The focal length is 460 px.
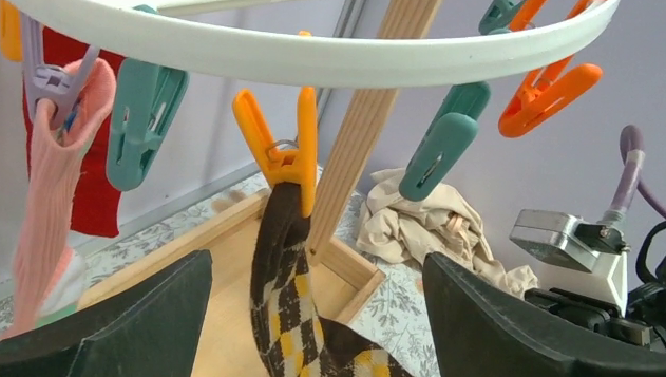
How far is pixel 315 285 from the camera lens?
66.5 centimetres

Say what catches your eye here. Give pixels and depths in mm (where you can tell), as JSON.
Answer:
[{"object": "red sock", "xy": [91, 174]}, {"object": "pale pink sock", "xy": [54, 206], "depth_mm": 232}, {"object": "orange clip", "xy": [306, 143], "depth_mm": 177}, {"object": "round white hanger", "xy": [318, 53]}]

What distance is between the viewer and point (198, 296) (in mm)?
133

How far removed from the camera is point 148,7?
0.160 m

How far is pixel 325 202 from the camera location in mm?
637

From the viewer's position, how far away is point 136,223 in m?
0.650

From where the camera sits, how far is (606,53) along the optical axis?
26.71 inches

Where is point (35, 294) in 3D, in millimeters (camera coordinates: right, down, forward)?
(-187, 66, 277)

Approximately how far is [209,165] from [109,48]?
24.47 inches

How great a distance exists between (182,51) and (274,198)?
0.215ft

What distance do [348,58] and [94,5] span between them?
8.7 cm

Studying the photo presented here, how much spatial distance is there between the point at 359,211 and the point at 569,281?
56.4 centimetres

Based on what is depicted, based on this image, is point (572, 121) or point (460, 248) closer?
point (572, 121)

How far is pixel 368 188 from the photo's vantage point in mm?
937

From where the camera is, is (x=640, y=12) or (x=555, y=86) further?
(x=640, y=12)

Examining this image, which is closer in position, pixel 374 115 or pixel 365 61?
pixel 365 61

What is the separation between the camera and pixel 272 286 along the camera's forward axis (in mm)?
190

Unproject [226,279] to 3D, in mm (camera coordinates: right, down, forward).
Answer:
(-147, 125, 619)
